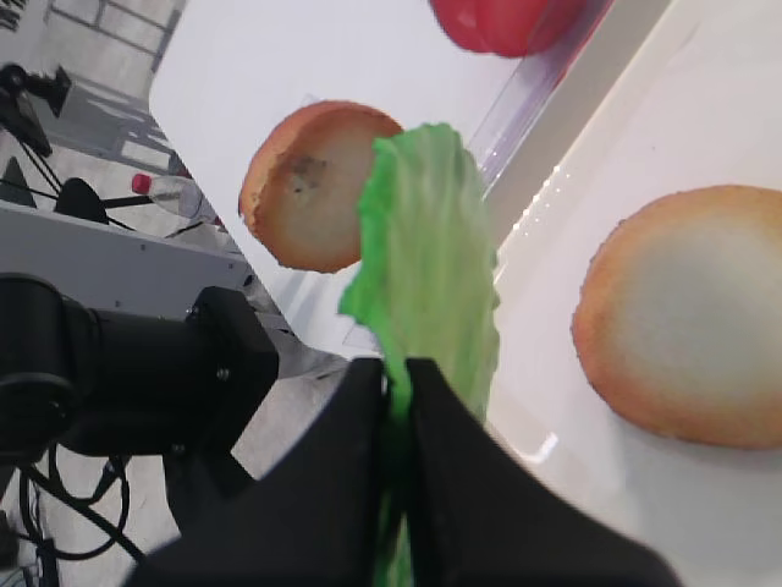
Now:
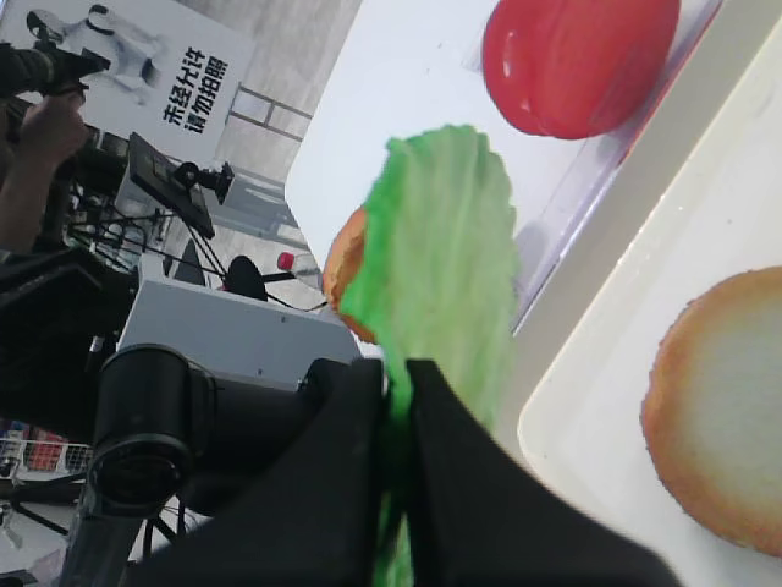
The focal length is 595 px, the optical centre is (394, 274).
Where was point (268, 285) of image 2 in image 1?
[112, 210]
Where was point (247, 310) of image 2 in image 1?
[95, 235]
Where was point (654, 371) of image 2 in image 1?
[585, 286]
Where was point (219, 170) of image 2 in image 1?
[52, 76]
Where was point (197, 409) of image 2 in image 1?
[79, 343]
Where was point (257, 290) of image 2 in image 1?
[97, 214]
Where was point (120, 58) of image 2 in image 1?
out of view
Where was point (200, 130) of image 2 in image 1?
[14, 27]
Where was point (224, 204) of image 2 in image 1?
[60, 117]
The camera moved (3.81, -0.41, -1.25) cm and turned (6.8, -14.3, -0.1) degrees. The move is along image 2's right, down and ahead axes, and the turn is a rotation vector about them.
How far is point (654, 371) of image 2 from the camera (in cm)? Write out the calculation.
Match in image 1: (585, 286)
Lens distortion: small
Corrected for the turn = (585, 286) rotated by (-6.8, 14.3, 0.1) degrees = (770, 364)
Parallax in x = 770 - 654 = 116 px
Pixels from centre = 770 - 394 = 376 px
Depth = (focal length * move right - pixels from centre * move ahead) / parallax = (595 * 3.81 - 376 * (-1.25)) / 116 = (2266.95 - (-470)) / 116 = 2736.95 / 116 = 23.6 cm
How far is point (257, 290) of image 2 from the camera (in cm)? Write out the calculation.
Match in image 1: (97, 214)
Lens distortion: small
Corrected for the turn = (97, 214) rotated by (-6.8, 14.3, 0.1) degrees = (266, 287)
Parallax in x = 266 - 257 = 9 px, too small to triangulate
Depth: about 192.9 cm
